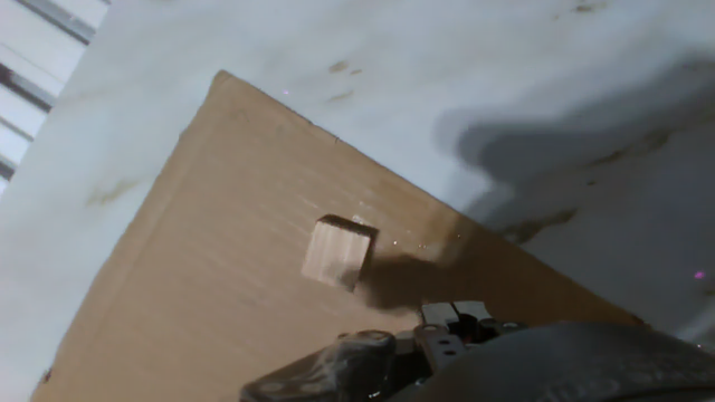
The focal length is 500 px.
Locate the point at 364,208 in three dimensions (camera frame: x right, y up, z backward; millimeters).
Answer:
(0, -2, -288)

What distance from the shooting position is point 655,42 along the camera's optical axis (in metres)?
0.29

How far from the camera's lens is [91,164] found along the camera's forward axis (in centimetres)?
29.1

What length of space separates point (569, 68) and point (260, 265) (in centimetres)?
20.9

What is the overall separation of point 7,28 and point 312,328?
0.25m

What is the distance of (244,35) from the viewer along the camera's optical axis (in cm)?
28.8

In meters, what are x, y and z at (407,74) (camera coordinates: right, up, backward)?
(0.024, 0.074, -0.289)

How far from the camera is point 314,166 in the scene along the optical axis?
0.945 feet

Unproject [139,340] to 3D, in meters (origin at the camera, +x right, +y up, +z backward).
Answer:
(-0.129, -0.078, -0.291)

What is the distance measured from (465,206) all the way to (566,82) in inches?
3.59

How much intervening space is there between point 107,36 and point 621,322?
13.39 inches

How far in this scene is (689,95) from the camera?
29.1 cm

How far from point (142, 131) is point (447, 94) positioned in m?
0.18

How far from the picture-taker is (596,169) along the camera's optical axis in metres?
0.29

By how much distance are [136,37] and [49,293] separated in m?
0.16

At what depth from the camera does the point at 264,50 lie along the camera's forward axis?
288mm

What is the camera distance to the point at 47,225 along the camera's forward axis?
0.29m

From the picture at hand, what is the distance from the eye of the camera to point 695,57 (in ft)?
0.95
